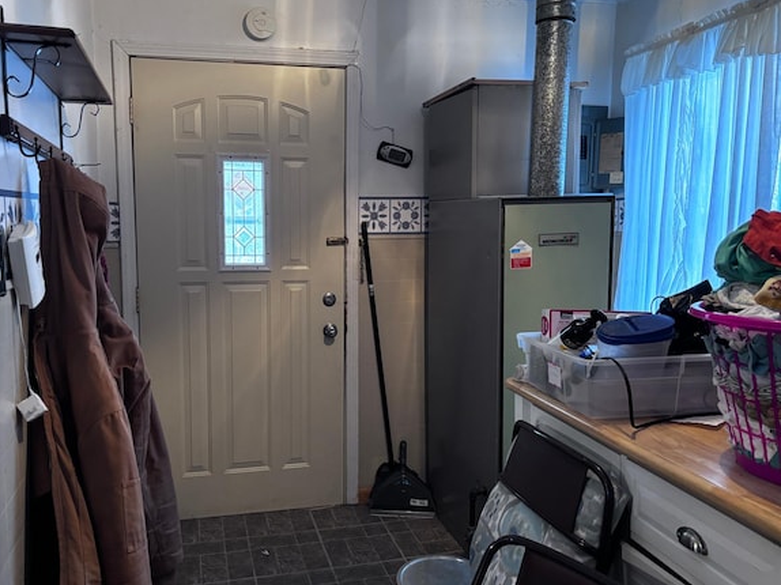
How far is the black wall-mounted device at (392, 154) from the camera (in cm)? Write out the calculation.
Opposite edges: (377, 149), (412, 160)
True span ≈ 18.2 cm
Span in the image = √((412 - 377)² + (160 - 149)²) = 37 px
Focal length ≈ 640 px
Distance from the camera = focal length · true span / span in the image = 640 · 18.2 / 37 = 314.8 cm
